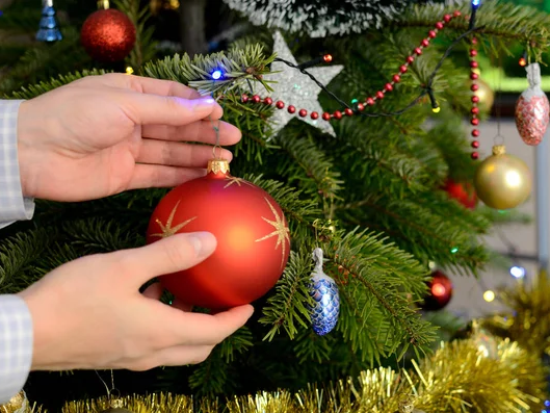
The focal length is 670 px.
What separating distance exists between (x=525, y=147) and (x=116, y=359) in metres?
1.68

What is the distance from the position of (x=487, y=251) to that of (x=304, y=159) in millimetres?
261

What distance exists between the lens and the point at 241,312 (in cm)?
51

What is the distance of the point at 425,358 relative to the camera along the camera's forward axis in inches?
26.5

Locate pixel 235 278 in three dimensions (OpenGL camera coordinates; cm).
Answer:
(-3, -5, -48)

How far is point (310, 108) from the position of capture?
0.68 meters

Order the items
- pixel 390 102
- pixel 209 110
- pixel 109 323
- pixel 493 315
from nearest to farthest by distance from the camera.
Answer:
pixel 109 323
pixel 209 110
pixel 390 102
pixel 493 315

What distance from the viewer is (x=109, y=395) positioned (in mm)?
590

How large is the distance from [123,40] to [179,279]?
34 cm

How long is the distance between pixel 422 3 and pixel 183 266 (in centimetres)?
44

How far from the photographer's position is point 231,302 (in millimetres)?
502

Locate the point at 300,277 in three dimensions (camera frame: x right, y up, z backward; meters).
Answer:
(0.02, -0.06, -0.57)

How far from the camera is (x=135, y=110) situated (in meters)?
0.51

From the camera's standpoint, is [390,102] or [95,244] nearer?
[95,244]

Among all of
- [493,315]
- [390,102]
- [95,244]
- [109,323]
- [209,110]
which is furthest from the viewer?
[493,315]

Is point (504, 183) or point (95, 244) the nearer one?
point (95, 244)

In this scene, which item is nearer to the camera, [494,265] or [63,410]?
[63,410]

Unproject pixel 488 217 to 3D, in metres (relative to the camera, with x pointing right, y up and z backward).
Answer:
(0.35, -0.02, -1.11)

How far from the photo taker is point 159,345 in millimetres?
467

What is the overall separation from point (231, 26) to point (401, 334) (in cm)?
57

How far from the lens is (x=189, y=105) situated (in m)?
0.52

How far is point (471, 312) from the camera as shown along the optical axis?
4.60ft

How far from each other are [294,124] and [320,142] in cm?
6
